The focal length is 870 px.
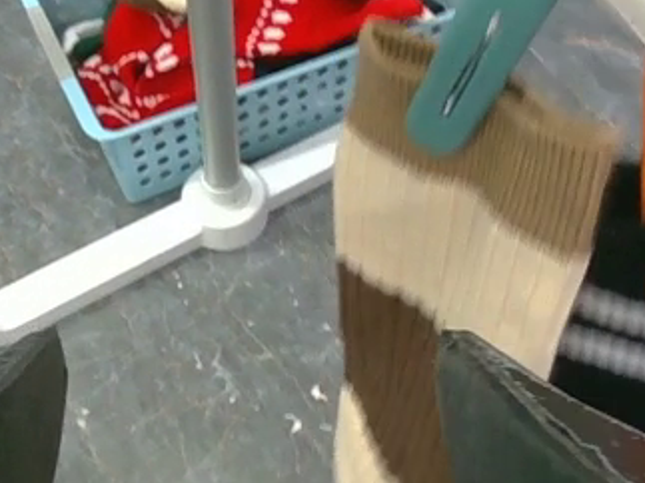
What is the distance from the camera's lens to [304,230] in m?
0.594

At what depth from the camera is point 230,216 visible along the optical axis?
565 mm

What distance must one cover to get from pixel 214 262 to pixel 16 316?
133 mm

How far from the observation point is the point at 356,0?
611 millimetres

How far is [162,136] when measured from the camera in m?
0.554

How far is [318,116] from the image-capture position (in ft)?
2.028

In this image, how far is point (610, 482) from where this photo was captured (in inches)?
3.26

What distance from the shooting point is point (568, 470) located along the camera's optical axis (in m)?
0.087

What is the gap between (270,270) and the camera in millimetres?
575

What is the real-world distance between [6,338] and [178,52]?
0.218 metres

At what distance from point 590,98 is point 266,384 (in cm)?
33.9

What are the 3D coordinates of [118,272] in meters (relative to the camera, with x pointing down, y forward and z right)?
(0.020, 0.549, -0.132)

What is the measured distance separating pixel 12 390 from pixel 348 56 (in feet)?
1.621

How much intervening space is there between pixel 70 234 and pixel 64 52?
143 millimetres

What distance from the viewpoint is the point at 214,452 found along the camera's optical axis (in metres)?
0.502

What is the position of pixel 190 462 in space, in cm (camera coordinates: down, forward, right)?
(12.9, 49.8, -7.7)

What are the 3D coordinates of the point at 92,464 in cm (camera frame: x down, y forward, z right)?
(13.0, 49.5, -13.5)
